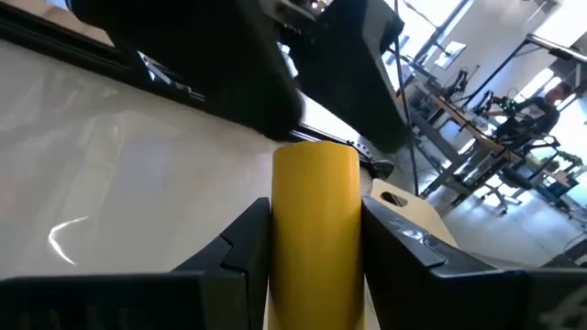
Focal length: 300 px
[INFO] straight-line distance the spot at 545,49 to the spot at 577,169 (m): 1.49
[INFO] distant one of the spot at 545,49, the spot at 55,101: spot at 545,49
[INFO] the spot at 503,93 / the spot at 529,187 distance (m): 1.15
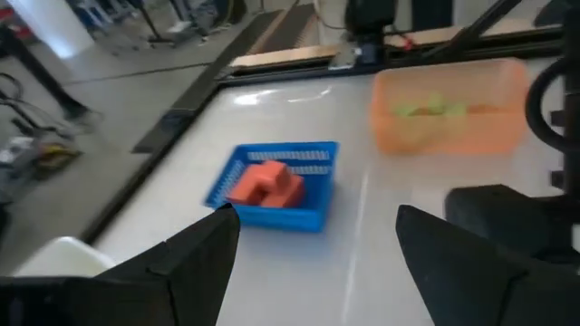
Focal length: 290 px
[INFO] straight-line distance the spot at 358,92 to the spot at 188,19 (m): 4.69
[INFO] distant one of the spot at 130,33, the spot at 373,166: spot at 130,33
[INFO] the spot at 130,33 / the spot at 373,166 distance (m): 5.48
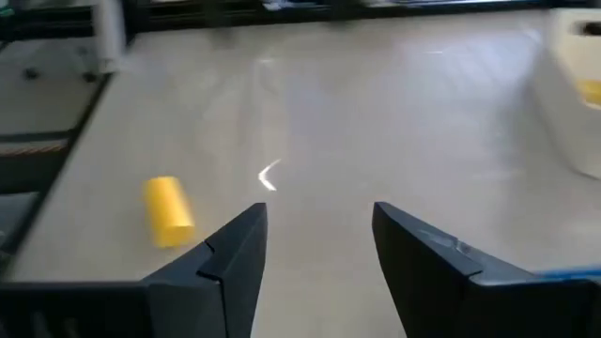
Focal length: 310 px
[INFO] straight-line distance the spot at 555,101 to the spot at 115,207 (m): 0.48
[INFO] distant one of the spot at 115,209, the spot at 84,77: spot at 84,77
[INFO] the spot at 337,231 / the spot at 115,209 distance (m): 0.22
